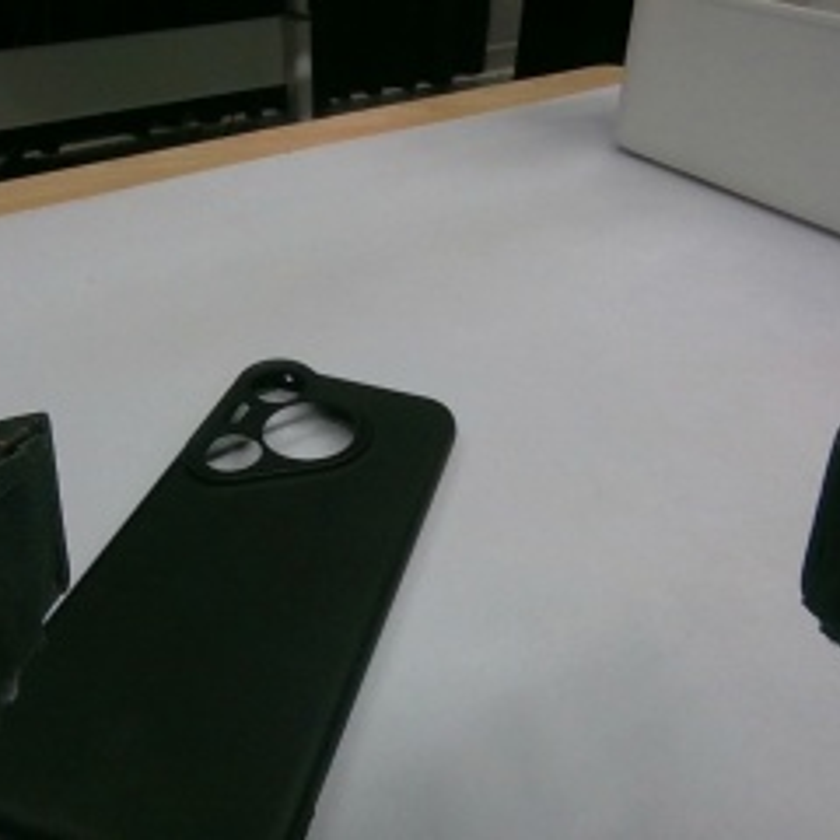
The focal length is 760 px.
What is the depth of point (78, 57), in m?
1.551
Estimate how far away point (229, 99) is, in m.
2.002
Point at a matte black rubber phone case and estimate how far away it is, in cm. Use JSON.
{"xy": [176, 719], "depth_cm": 16.5}
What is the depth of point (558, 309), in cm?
32.0
